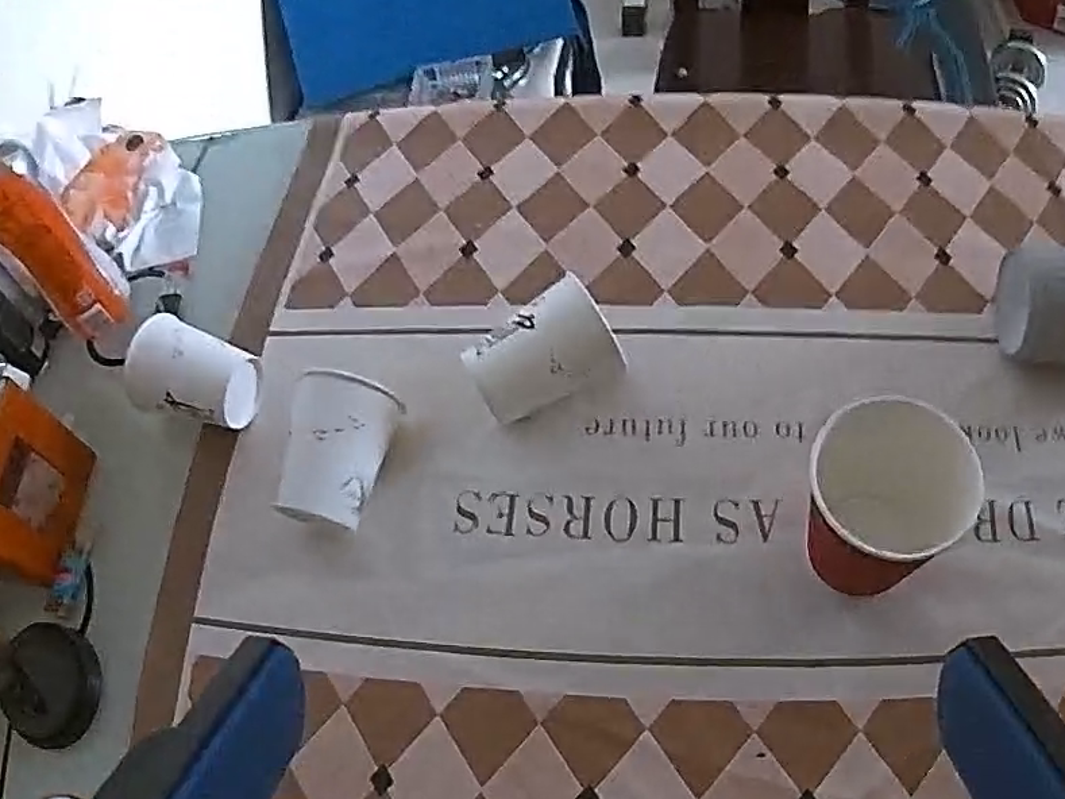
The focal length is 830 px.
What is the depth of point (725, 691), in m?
0.457
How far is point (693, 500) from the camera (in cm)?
51.8
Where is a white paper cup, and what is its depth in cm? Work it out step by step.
Position in the image: (343, 421)
Endpoints: (309, 521), (358, 376)
Apparent span = sqrt((358 - 309)^2 + (521 - 376)^2) = 153 px
Actual span ≈ 9.5 cm
Distance from the camera = focal length * actual span / apparent span = 830 * 9.5 / 153 = 51.5 cm
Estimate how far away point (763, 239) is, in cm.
61.9
